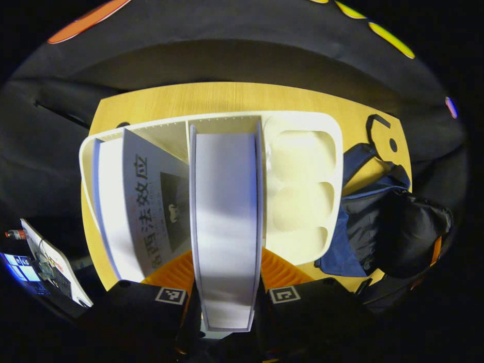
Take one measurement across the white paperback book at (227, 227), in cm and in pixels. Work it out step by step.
Physical size ≈ 4.2 cm
Endpoints: (191, 228), (262, 227)
Size in the image = √((262 - 191)² + (228 - 227)²) = 71 px
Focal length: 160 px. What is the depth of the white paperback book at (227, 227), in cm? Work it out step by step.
Depth = focal length · physical size / size in the image = 160 · 4.2 / 71 = 9.5 cm
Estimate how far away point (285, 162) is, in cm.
17.1
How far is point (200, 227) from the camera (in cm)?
9.1
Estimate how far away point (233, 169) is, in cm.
9.5
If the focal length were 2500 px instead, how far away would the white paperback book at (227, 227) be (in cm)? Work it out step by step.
Depth = focal length · physical size / size in the image = 2500 · 4.2 / 71 = 147.9 cm
